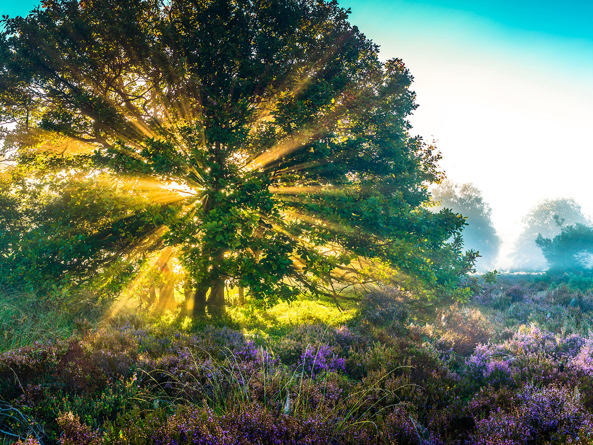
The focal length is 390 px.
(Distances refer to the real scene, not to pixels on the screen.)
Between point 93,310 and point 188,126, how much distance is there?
5376 mm

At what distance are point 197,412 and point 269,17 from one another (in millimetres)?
9990

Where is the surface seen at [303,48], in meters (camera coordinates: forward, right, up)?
(10.64, 0.23, 4.72)

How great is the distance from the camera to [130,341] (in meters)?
6.21

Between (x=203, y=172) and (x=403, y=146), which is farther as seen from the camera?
(x=403, y=146)

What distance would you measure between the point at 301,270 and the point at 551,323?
6472 millimetres

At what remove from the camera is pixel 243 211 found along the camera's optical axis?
8272 mm

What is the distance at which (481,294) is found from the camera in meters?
15.1

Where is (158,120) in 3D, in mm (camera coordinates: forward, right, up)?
(11235, -3839, 2865)

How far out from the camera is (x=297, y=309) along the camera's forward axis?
1257 centimetres

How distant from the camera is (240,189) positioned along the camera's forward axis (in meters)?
8.31

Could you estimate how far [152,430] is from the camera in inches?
119

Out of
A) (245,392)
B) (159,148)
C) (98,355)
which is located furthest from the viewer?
(159,148)

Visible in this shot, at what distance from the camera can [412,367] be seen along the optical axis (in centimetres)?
510

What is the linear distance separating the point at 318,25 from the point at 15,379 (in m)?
10.6

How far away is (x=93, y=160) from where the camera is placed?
954 cm

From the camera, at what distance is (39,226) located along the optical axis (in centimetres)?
1043

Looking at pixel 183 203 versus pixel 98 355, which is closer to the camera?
pixel 98 355

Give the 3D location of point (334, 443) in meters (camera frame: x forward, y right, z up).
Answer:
(3.02, 0.31, -1.70)

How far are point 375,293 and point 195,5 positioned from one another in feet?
31.3

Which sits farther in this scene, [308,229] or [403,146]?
[403,146]

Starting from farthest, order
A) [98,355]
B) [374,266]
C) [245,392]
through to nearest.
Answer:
[374,266] → [98,355] → [245,392]

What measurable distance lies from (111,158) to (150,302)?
4754 millimetres
